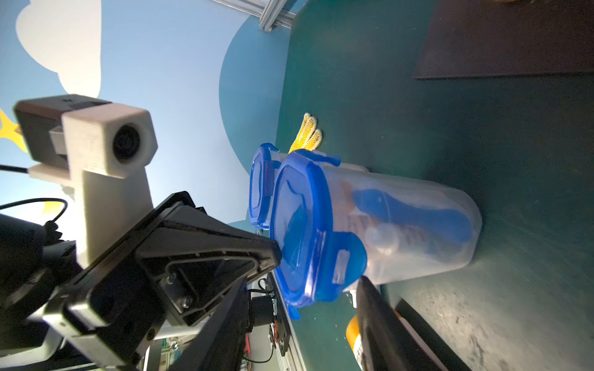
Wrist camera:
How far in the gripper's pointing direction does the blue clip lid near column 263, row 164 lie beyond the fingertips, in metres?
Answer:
0.136m.
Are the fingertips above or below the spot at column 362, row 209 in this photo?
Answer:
Below.
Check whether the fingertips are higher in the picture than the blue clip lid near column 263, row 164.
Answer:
No.
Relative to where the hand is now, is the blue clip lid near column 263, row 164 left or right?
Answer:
Left.
